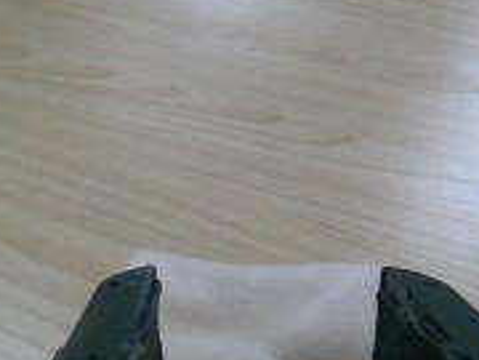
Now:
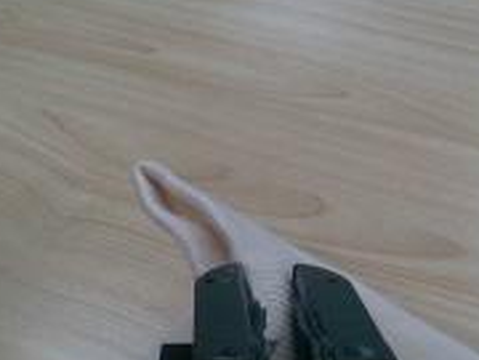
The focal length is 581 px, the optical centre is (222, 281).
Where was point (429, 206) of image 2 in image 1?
[102, 53]
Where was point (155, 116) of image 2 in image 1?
out of view
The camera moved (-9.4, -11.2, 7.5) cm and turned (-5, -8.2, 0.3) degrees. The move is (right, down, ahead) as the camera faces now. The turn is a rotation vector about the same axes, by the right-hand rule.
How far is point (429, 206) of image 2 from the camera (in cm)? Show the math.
In image 1: (102, 53)
Lens distortion: small
With the camera's turn undone = (102, 53) rotated by (5, 8.2, -0.3) degrees = (183, -2)
Disparity in x = 183 − 429 = -246 px
Pixels from centre = 183 − 222 = -39 px
Depth = (focal length × move right − pixels from centre × move ahead) ÷ disparity = (581 × (-9.4) − (-39) × 7.5) ÷ (-246) = (-5461.4 − (-292.5)) ÷ (-246) = -5168.9 ÷ (-246) = 21.0 cm
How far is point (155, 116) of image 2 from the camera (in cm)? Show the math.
In image 1: out of view, so can't triangulate
Depth ≈ 25.4 cm
